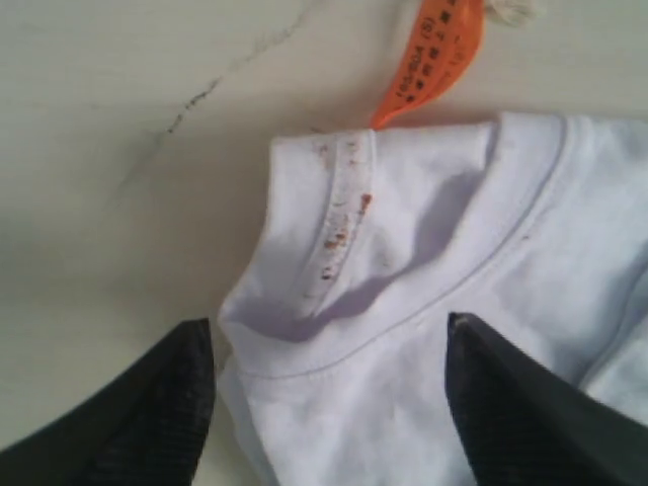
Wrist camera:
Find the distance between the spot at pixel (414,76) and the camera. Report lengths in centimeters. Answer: It's roughly 15.1 cm from the lens.
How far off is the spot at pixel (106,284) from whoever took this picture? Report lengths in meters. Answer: About 0.176 m.
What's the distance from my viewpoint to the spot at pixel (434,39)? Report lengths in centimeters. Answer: I'd say 14.7 cm.
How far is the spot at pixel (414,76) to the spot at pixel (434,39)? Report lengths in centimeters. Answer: It's about 1.1 cm.
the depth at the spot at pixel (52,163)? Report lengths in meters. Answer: The camera is 0.166 m from the spot at pixel (52,163).
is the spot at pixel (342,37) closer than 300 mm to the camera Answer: Yes
